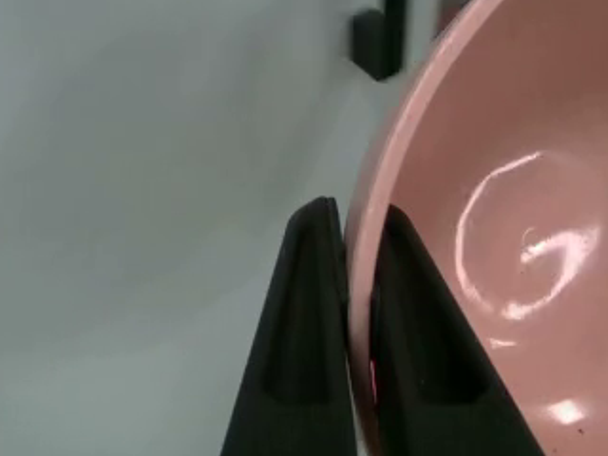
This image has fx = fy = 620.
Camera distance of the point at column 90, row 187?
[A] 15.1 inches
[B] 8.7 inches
[B]
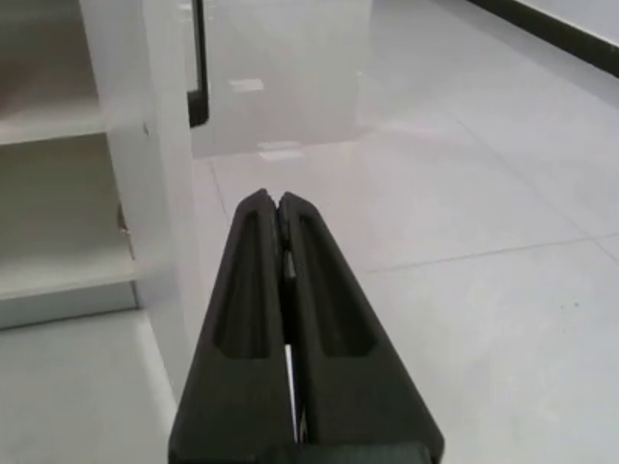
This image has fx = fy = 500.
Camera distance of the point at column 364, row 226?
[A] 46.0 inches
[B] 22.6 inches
[A]
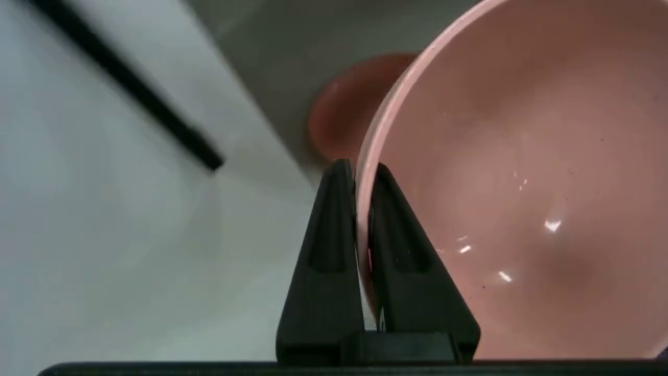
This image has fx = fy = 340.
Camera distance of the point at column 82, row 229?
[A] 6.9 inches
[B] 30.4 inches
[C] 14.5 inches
[A]
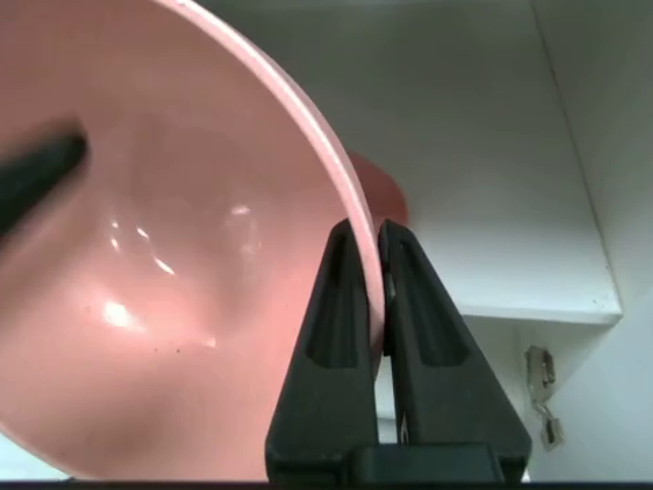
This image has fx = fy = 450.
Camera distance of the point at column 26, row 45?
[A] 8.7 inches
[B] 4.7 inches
[B]
